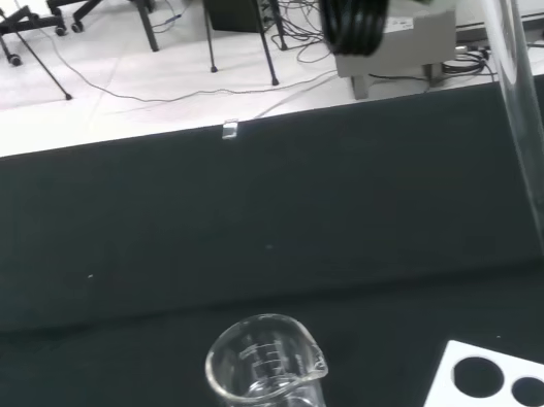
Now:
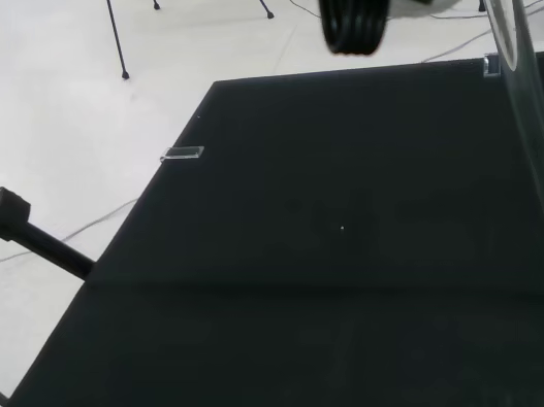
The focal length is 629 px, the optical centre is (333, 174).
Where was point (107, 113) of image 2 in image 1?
out of view
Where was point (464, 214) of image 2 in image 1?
[196, 251]
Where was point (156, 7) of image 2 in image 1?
out of view
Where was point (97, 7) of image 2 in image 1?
out of view
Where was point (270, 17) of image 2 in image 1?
[68, 98]
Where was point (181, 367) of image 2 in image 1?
out of view
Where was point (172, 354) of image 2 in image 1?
out of view
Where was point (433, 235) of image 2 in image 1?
[168, 271]
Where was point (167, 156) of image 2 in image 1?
out of view
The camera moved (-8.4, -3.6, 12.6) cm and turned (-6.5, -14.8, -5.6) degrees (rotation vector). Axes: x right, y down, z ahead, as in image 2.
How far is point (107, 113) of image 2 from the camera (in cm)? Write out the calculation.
Same point in image 1: out of view, so can't triangulate
Depth by eye: about 238.2 cm
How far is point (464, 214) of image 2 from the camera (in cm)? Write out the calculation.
Same point in image 1: (196, 251)
Lens distortion: small
Without the rotation = (196, 251) rotated by (6.5, 14.8, 5.6) degrees = (358, 173)
Parallax in x = 358 - 464 = -106 px
Pixels from centre = 358 - 333 = 25 px
Depth = (focal length * move right - pixels from centre * move ahead) / parallax = (629 * (-8.4) - 25 * 12.6) / (-106) = (-5283.6 - 315) / (-106) = -5598.6 / (-106) = 52.8 cm
